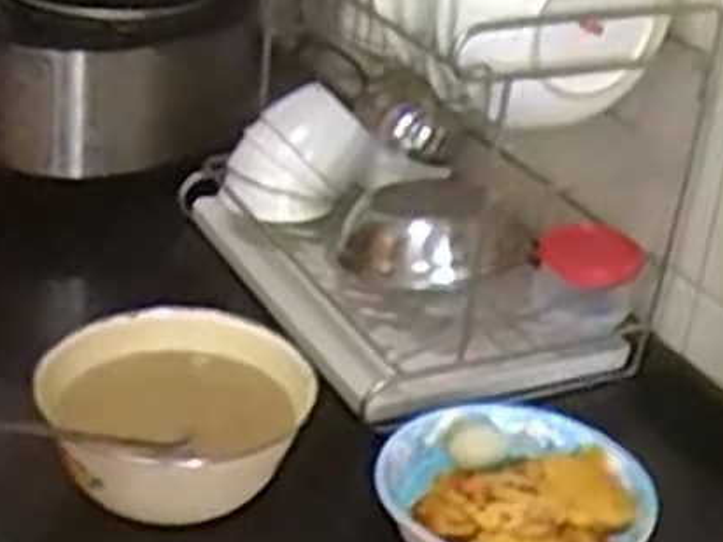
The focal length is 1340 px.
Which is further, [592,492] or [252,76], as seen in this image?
[252,76]

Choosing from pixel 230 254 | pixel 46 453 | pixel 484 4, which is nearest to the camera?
pixel 46 453

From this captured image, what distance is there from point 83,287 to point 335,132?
12.25 inches

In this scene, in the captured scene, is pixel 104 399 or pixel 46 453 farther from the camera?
pixel 104 399

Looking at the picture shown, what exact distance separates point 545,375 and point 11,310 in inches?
22.64

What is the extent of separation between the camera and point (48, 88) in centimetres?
127.8

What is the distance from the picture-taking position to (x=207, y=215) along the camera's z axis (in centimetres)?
133.9

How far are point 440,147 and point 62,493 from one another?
0.577 meters

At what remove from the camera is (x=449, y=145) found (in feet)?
4.382

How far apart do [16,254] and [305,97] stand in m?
0.338

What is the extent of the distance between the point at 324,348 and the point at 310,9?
506mm

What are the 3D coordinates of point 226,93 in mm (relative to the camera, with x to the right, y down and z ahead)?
(-143, -189, 1415)

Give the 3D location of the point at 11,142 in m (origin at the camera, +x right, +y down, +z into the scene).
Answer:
(-0.349, -0.128, 1.324)

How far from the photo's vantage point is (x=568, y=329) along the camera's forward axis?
112.5 centimetres

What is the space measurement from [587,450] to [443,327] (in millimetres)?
186

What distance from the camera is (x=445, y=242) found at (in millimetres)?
1172

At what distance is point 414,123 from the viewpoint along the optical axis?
133.3 centimetres

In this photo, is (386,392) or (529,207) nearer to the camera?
(386,392)

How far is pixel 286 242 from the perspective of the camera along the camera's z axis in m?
1.266

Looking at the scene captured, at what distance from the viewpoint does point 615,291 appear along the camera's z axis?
1.150 meters

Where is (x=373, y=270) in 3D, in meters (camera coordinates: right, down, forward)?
(0.011, -0.001, 1.178)

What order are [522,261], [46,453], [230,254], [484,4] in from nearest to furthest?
[46,453] < [484,4] < [522,261] < [230,254]

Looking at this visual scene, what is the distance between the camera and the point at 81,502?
3.052ft
